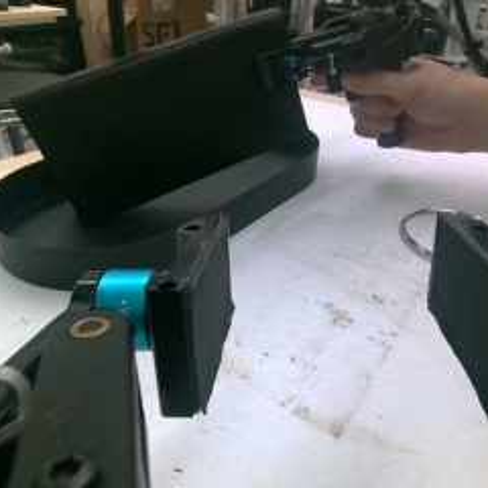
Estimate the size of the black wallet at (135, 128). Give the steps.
Real size: about 16.0 cm
Edges: (48, 165), (260, 76)
Size in the image = sqrt((260 - 48)^2 + (165 - 76)^2) = 230 px
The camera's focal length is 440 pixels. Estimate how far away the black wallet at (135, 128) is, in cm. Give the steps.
Distance = focal length * real size / size in the image = 440 * 16.0 / 230 = 30.6 cm
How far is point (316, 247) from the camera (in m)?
0.32
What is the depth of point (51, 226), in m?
0.32
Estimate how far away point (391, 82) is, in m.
0.34
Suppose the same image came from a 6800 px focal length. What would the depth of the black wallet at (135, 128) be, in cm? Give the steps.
Distance = focal length * real size / size in the image = 6800 * 16.0 / 230 = 473.0 cm
